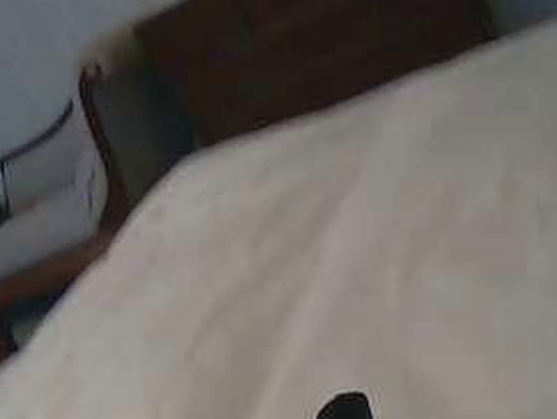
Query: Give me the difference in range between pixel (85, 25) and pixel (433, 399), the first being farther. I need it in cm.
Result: ~300.8 cm
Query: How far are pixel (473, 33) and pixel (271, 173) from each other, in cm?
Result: ~172.6 cm
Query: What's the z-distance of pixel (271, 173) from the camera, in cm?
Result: ~114.5 cm
